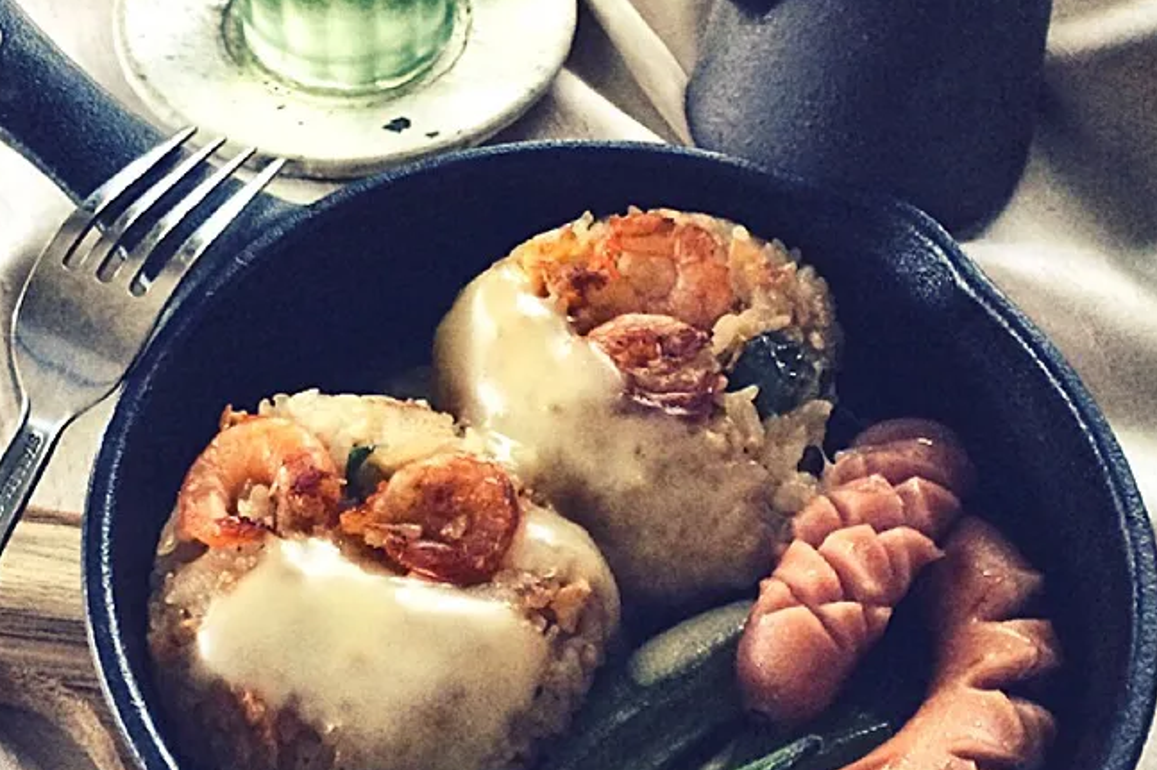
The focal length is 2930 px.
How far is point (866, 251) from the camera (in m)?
0.492
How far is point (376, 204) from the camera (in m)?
0.494
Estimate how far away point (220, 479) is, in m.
0.468
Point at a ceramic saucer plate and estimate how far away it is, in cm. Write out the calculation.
Pixel: (347, 127)
Opposite edges: (118, 56), (573, 31)
Span in pixels = √((573 − 118)² + (56 − 31)²) = 456 px
Physical span ≈ 9.3 cm
Depth = focal length × physical span ÷ span in pixels = 2930 × 9.3 ÷ 456 = 59.8 cm
